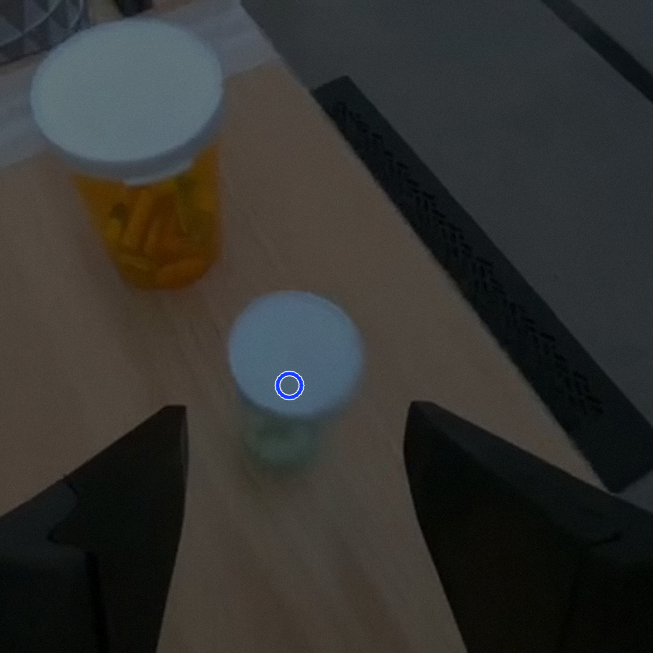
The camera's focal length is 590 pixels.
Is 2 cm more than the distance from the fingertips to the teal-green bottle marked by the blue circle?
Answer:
Yes.
